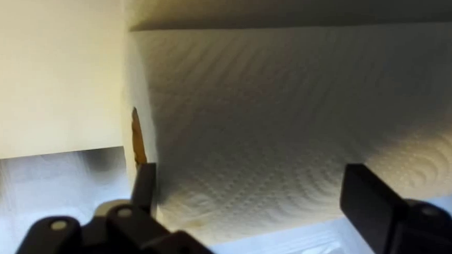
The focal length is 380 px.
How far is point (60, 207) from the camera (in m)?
0.27
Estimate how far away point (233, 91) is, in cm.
16.7
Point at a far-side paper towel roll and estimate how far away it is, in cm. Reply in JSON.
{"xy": [269, 105], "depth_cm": 16.8}
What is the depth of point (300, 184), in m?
0.17
